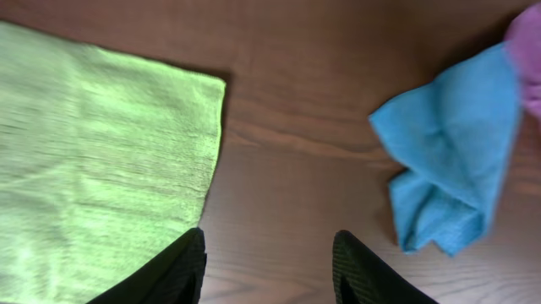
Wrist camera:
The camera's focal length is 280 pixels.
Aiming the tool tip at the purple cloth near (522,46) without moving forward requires 30.1 centimetres right and 5.0 centimetres up.
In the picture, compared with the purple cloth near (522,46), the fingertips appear lower.
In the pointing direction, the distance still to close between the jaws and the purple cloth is 27.7 centimetres.
